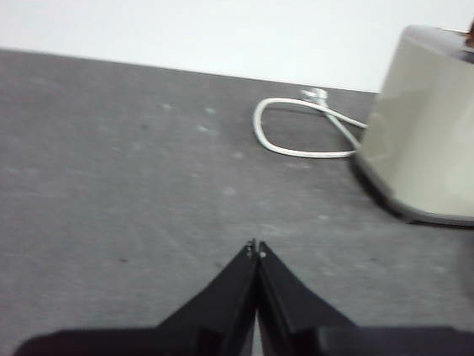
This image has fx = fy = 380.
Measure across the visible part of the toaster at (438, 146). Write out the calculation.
Physical span: about 20.3 cm
Edges: (433, 223), (446, 29)
Span in pixels = sqrt((446 - 433)^2 + (223 - 29)^2) = 194 px
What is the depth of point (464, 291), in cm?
33.6
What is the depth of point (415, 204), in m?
0.40
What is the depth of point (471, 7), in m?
0.80
